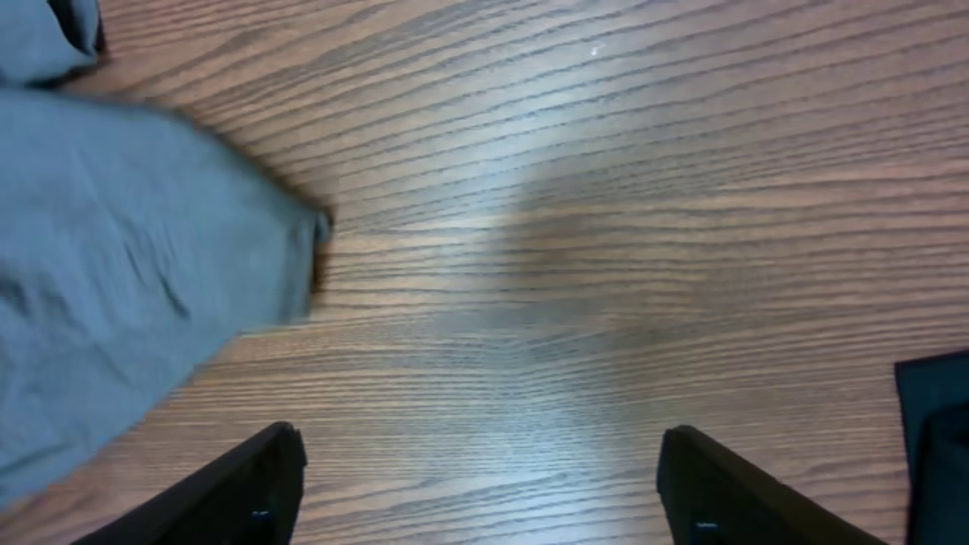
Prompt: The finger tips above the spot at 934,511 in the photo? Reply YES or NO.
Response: YES

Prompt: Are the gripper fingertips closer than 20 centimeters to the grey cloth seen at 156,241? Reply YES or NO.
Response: NO

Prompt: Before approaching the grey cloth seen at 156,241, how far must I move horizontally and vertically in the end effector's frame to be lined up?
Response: left 20.1 centimeters, down 3.8 centimeters

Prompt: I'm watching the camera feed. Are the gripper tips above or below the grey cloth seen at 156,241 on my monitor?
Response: below

